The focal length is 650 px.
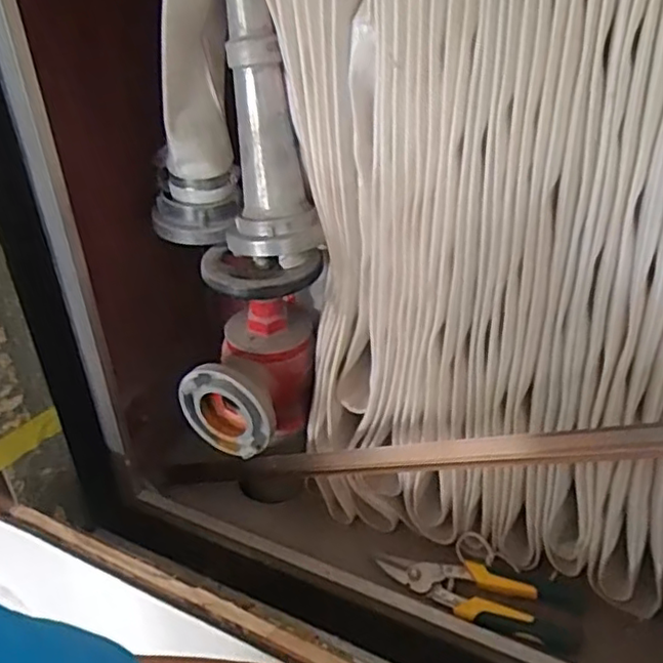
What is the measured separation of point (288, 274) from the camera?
2.087 ft

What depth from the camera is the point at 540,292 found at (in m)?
0.534

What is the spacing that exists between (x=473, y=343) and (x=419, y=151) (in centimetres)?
17.9

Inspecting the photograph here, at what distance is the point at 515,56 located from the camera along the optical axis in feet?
1.419

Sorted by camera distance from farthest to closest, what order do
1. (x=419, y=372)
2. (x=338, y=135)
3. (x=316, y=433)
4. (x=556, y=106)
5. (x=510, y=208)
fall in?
(x=316, y=433) > (x=419, y=372) > (x=338, y=135) > (x=510, y=208) > (x=556, y=106)

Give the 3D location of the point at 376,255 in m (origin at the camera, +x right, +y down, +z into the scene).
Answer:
(0.040, -0.068, 0.580)

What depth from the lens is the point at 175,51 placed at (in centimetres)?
58.0

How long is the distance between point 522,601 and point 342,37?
0.542 metres

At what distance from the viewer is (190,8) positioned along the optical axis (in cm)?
56.2

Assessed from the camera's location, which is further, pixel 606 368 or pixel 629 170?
pixel 606 368

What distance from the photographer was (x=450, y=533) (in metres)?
0.712

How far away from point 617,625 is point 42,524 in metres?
0.546

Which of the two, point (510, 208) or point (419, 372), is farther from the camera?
point (419, 372)

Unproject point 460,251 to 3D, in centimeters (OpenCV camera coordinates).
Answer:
(10.6, -6.6, 53.9)

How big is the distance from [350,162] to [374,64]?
0.297 feet

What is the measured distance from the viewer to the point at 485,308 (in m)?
0.561

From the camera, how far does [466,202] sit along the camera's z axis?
51.2 centimetres

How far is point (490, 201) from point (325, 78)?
0.552 ft

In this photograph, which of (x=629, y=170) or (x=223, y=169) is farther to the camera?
(x=223, y=169)

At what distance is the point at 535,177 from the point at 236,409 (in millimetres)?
370

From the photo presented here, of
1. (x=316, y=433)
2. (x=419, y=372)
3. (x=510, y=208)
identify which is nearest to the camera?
(x=510, y=208)

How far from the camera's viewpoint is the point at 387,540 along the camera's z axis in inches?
29.28

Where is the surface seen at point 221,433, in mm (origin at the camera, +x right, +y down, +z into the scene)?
(-115, 107, 686)
